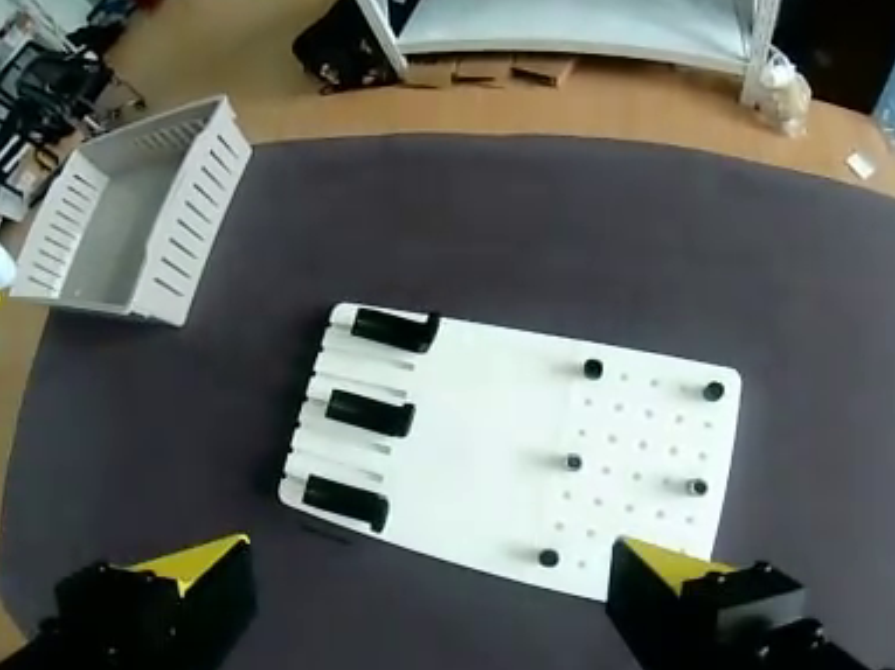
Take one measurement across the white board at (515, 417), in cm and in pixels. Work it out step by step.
Physical size ≈ 15.6 cm
Endpoints: (488, 570), (531, 334)
Apparent size = sqrt((531 - 488)^2 + (570 - 334)^2) = 240 px
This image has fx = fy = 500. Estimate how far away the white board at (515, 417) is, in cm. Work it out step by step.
Depth = focal length * physical size / apparent size = 500 * 15.6 / 240 = 32.5 cm
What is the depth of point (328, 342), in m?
0.367
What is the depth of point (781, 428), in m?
0.268
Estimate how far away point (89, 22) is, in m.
2.678
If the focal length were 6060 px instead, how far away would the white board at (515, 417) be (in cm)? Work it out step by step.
Depth = focal length * physical size / apparent size = 6060 * 15.6 / 240 = 393.9 cm
